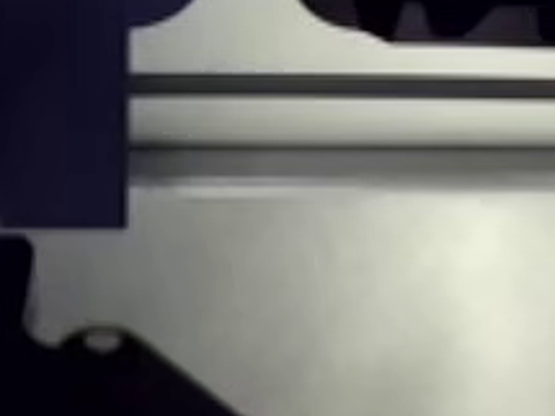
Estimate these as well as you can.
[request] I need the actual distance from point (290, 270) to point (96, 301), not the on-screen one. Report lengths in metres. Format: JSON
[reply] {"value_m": 0.070}
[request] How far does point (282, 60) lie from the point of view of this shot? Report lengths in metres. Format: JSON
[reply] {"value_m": 0.288}
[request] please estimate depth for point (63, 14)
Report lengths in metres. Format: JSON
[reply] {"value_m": 0.189}
